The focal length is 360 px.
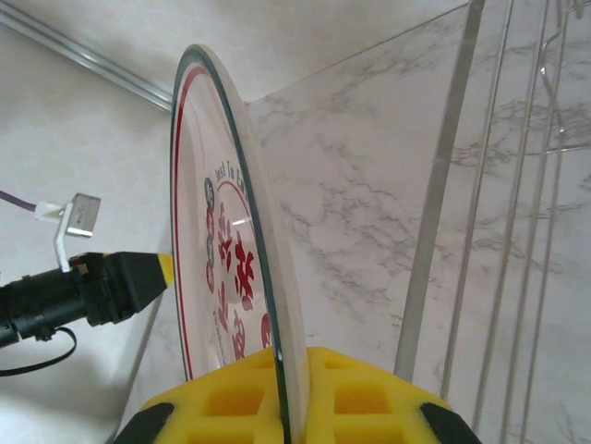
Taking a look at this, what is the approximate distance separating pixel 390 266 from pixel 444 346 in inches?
3.30

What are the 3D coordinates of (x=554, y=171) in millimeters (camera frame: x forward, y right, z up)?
(251, 181, 37)

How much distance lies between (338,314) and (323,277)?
0.048 meters

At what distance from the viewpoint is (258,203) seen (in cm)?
6.4

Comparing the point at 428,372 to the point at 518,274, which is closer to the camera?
the point at 518,274

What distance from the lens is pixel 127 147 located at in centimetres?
74.5

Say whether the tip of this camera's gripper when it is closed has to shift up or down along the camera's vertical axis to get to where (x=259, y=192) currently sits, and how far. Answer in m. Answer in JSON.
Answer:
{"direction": "up", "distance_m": 0.042}

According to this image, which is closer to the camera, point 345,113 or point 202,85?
point 202,85

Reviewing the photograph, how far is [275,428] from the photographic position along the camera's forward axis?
0.056 metres

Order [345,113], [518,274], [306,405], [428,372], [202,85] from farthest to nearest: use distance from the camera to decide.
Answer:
[345,113], [428,372], [518,274], [202,85], [306,405]

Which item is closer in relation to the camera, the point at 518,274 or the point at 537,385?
the point at 537,385

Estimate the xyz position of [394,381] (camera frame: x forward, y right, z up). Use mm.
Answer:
(71, 20, -31)

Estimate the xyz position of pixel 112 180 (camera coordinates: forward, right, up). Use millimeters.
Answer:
(731, -370, 89)

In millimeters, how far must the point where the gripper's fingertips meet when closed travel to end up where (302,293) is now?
320

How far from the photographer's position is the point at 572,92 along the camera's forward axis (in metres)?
0.258

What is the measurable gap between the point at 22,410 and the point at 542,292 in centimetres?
82.8

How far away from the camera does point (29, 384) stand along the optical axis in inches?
25.81

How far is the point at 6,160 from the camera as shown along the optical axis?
2.054ft

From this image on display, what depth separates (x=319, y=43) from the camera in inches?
18.87

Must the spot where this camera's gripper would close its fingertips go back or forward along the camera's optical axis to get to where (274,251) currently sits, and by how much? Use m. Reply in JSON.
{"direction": "back", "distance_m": 0.031}

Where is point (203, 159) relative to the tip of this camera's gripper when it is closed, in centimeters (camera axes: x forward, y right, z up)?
(6.4, -4.0, 6.4)

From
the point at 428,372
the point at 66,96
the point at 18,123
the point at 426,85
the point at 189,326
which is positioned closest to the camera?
the point at 189,326

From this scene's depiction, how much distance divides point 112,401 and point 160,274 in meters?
0.555

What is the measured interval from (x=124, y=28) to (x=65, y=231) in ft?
1.257

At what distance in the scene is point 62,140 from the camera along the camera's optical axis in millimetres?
675

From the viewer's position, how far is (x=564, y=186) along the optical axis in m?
0.243
